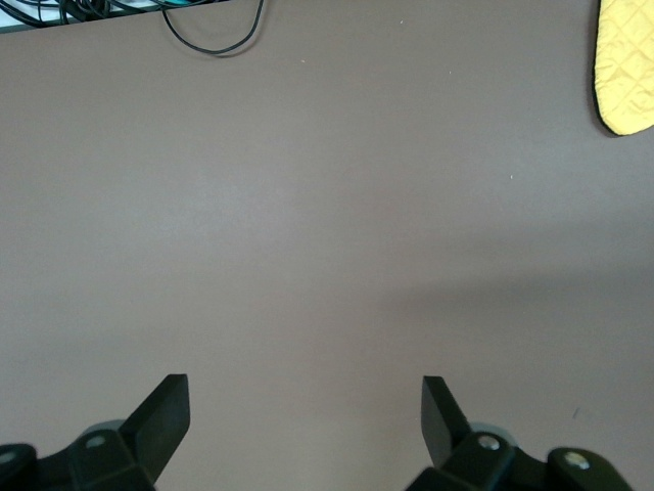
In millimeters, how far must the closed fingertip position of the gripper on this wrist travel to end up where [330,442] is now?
530

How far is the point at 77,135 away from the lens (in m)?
0.62

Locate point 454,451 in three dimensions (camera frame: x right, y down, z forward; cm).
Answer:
(3.4, 5.5, 10.7)

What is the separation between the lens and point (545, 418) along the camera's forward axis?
0.61 meters

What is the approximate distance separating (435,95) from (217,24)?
1.140 ft

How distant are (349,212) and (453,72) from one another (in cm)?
25.7

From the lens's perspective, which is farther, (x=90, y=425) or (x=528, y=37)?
(x=90, y=425)

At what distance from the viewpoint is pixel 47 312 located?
64.3 cm

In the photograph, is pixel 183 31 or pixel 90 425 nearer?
pixel 183 31

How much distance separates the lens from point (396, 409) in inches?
24.51

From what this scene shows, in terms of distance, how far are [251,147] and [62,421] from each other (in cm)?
55.4

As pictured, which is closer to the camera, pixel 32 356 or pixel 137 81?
pixel 137 81

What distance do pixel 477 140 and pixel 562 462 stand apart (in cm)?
56.0

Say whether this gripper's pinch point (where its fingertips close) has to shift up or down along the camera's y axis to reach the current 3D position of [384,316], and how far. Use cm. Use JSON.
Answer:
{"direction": "down", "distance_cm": 4.1}

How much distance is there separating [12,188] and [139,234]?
0.22 m

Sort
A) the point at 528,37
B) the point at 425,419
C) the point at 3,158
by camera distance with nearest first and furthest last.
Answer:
the point at 425,419 → the point at 528,37 → the point at 3,158

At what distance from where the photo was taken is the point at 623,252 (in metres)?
0.59

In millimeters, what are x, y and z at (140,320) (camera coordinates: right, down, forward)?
(-306, 114, 635)

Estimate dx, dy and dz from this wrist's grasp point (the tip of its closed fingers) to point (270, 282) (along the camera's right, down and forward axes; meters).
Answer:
(-0.083, -0.011, 0.454)

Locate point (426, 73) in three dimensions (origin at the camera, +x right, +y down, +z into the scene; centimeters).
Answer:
(14.3, -26.2, 58.5)

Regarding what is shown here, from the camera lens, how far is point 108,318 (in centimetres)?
63.8

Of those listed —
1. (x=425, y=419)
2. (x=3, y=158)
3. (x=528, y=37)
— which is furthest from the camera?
(x=3, y=158)

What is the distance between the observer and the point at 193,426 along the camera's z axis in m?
0.64

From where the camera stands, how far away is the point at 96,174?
622 millimetres

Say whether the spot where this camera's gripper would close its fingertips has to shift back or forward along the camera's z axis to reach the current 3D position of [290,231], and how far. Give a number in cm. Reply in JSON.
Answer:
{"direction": "forward", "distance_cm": 44.7}

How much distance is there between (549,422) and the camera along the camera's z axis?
2.004ft

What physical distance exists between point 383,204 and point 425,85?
186 millimetres
